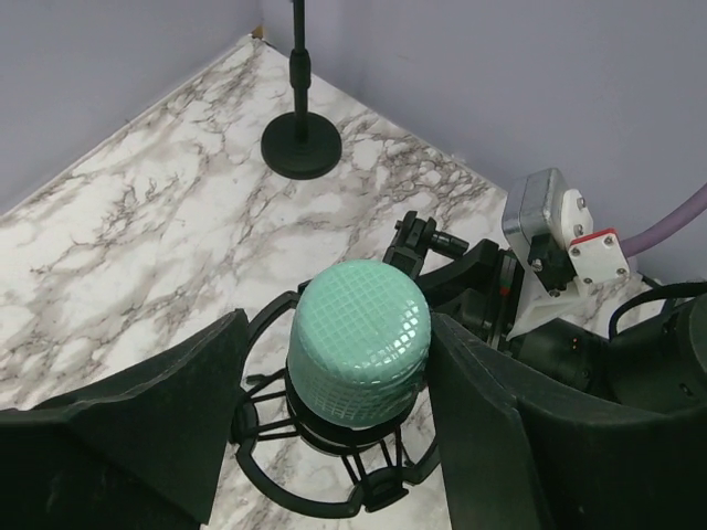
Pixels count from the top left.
In this image, which is closer: the spot at <273, 179> or the mint-green microphone near <359, 348>? Tell me briefly. -> The mint-green microphone near <359, 348> is closer.
Is the spot at <642, 168> set back farther from the camera than the spot at <230, 346>? -> Yes
Out of the spot at <118, 219> and the spot at <609, 258>, which one is the farther away? Tell me briefly. -> The spot at <118, 219> is more distant.
Camera distance of the spot at <44, 134>, in mm? Tell me briefly. -> Estimated at 506 millimeters.
Depth reading at the spot at <285, 169>, in mm? Tell me briefly. -> It's 566 millimeters away.
How far is the mint-green microphone near <359, 348> from the spot at <642, 168>, in mm? Tell me briefly. -> About 526 millimeters, straight-line.
